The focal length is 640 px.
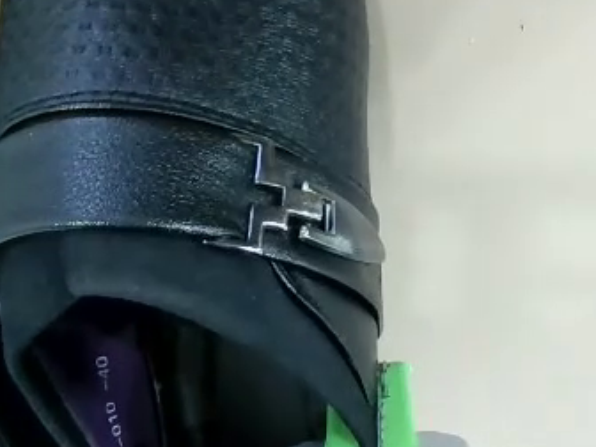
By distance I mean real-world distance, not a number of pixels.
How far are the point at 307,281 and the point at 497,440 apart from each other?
0.160m

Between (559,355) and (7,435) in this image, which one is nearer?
(7,435)

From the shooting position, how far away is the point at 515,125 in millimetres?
201

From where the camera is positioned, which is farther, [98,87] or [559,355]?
[559,355]

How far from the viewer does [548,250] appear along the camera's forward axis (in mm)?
211

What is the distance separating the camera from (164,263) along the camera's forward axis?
0.333 ft

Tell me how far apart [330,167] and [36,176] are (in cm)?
5.4

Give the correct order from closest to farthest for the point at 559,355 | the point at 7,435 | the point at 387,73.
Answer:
the point at 7,435, the point at 387,73, the point at 559,355

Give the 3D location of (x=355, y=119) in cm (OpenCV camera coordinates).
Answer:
(1.2, -2.2, 13.4)

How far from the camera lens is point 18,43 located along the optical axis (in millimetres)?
115

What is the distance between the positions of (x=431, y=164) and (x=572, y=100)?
0.171 ft

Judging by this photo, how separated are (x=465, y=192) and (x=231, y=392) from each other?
0.113m

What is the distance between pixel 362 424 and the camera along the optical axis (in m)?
0.113

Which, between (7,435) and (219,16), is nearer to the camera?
(219,16)

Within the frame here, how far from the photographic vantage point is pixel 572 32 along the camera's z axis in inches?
7.52

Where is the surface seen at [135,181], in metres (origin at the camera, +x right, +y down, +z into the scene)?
(-0.026, -0.006, 0.101)

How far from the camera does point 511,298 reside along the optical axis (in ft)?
0.712

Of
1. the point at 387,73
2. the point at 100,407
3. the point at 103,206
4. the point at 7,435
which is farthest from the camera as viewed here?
the point at 387,73

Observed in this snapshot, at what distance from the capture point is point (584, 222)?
0.207 m

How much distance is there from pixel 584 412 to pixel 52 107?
0.217 meters

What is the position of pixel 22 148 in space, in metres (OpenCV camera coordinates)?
(-0.048, -0.013, 0.105)

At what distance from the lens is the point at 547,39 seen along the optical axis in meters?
0.193
